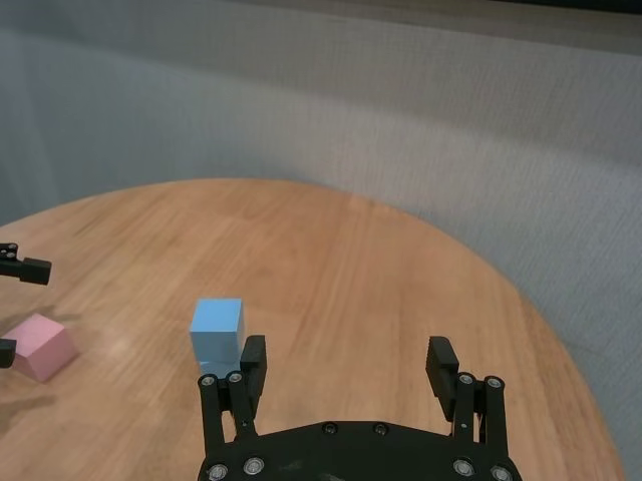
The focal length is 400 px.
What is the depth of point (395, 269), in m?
0.411
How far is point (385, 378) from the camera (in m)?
0.300
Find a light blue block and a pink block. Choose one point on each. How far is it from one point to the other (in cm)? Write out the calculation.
Light blue block: pixel (217, 330), depth ~ 25.2 cm
Pink block: pixel (45, 348), depth ~ 27.2 cm
Difference in the image plane ~ 12.7 cm
Depth difference = 27.2 - 25.2 = 2.0 cm
Straight-line distance = sqrt(difference in the image plane**2 + depth difference**2) = sqrt(12.7**2 + 2.0**2) = 12.9 cm
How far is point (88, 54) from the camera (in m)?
0.649
